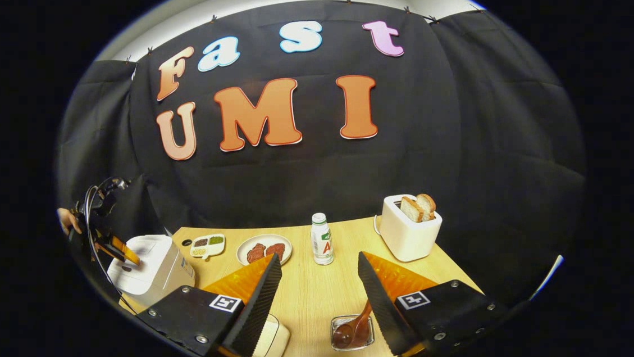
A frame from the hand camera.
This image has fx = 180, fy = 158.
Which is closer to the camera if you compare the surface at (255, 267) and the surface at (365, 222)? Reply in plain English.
The surface at (255, 267) is nearer.
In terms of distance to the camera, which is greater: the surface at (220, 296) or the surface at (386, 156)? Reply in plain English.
The surface at (386, 156) sits farther back.
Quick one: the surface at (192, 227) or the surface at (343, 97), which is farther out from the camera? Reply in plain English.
That would be the surface at (192, 227).
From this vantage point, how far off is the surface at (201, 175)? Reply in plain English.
75.4 centimetres, roughly.
